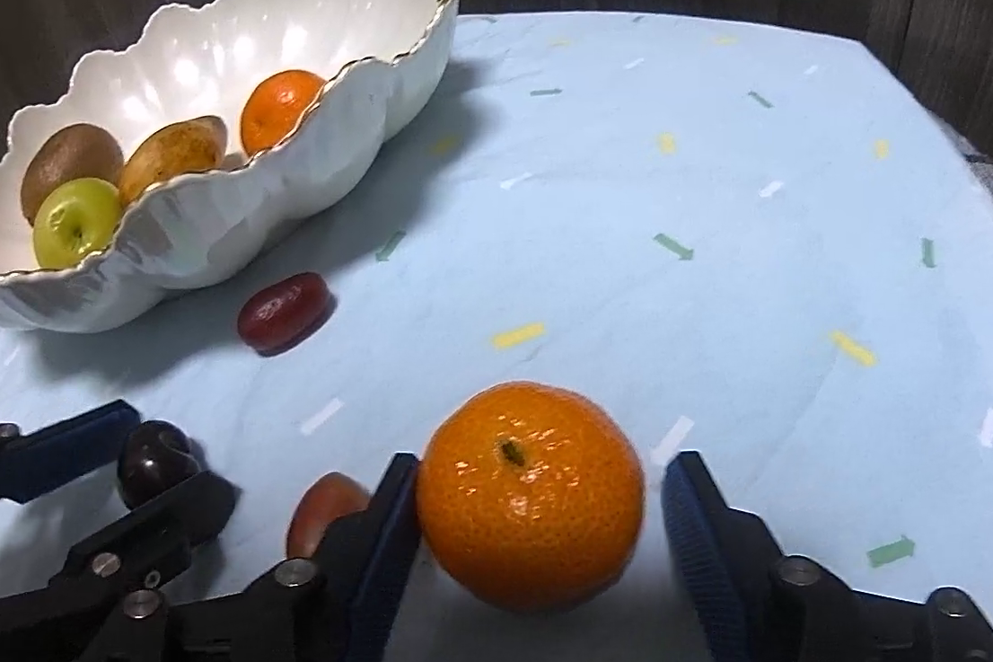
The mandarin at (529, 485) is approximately 4.4 cm in width.
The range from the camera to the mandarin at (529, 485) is 9.3 cm.
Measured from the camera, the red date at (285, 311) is 15.9 cm away.
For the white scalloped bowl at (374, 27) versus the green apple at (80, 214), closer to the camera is the green apple.
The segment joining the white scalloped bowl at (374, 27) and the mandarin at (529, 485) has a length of 26.3 cm.
